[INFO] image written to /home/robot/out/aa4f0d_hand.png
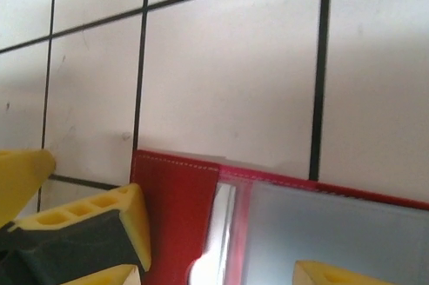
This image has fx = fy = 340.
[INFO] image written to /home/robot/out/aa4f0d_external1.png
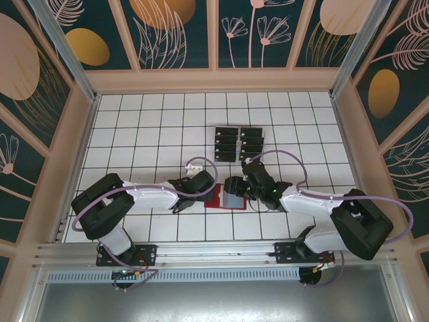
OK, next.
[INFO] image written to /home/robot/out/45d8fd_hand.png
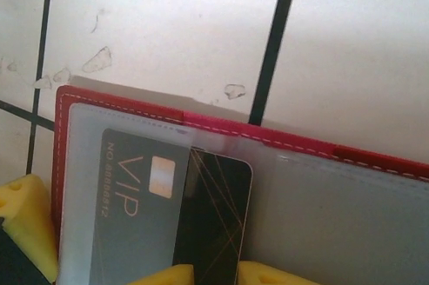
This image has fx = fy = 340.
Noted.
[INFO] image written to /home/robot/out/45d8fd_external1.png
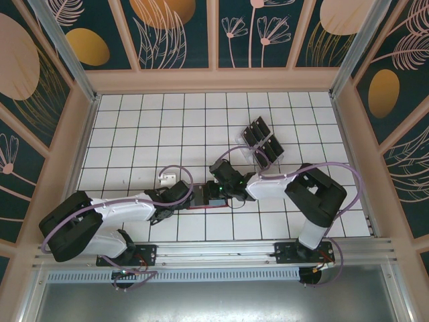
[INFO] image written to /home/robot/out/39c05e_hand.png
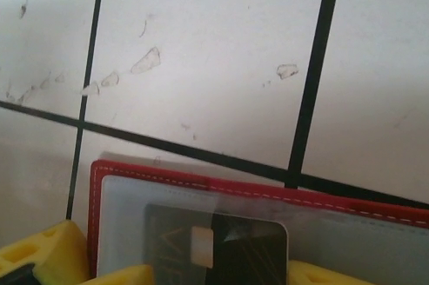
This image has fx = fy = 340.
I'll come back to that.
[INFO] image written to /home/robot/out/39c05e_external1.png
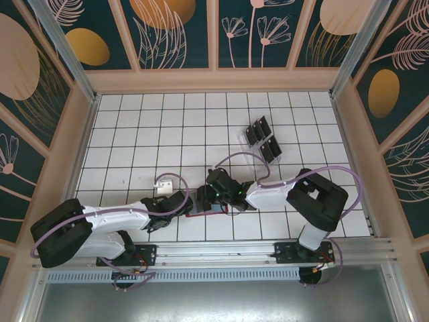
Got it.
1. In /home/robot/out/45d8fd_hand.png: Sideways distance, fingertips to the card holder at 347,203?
Best guess: 31 mm right.
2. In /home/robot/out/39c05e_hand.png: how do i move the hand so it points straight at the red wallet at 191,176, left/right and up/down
Roughly 7 mm left and 14 mm up.
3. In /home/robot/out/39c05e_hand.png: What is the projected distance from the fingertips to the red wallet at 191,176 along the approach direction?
32 mm forward.
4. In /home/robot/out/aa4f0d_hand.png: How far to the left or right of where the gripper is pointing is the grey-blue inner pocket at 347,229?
Approximately 46 mm right.
